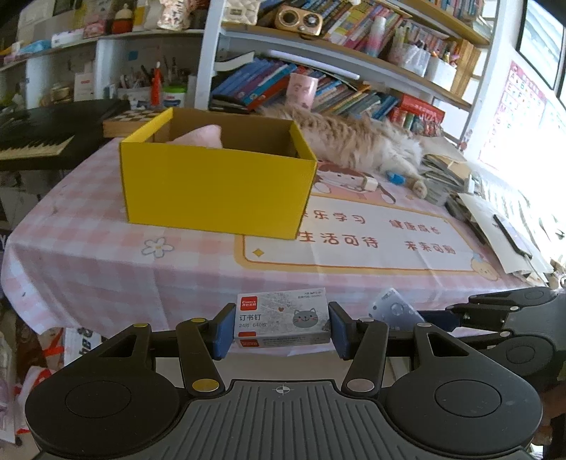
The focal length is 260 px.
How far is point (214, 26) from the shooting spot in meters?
0.515

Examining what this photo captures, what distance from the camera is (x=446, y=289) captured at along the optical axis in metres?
0.352

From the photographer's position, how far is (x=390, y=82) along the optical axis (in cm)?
81.6

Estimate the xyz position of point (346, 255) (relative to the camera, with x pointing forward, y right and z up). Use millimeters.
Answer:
(360, 85, -17)

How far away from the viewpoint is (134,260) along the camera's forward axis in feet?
0.877

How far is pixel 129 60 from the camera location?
723 millimetres

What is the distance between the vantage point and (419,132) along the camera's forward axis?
791 millimetres

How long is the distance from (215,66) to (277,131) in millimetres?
400

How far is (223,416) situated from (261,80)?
0.861m

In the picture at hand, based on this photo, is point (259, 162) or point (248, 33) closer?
point (259, 162)

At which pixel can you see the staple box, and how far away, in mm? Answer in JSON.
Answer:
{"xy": [281, 318], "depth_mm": 126}

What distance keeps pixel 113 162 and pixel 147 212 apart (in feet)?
0.812

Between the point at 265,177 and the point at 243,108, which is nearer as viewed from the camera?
the point at 265,177

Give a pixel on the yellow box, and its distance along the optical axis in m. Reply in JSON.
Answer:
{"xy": [218, 184], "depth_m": 0.292}

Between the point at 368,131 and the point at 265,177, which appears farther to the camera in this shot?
the point at 368,131

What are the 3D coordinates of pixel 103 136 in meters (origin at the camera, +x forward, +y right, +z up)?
(0.524, -0.471, 0.279)

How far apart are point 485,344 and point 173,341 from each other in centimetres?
16.5

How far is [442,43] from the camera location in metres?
0.620

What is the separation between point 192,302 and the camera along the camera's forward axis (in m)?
0.307
